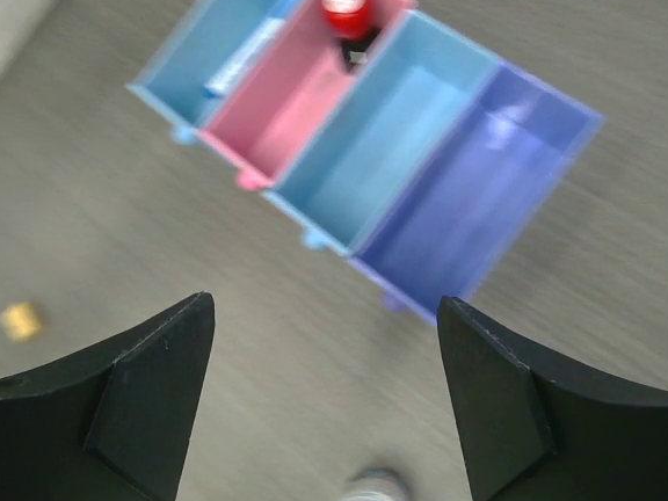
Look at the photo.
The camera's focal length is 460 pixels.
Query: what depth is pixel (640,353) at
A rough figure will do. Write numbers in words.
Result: three hundred twenty-one millimetres
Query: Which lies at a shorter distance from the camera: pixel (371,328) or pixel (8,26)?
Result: pixel (371,328)
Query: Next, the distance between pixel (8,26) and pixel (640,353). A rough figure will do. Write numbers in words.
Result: six hundred fifty-eight millimetres
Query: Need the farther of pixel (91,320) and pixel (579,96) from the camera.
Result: pixel (91,320)
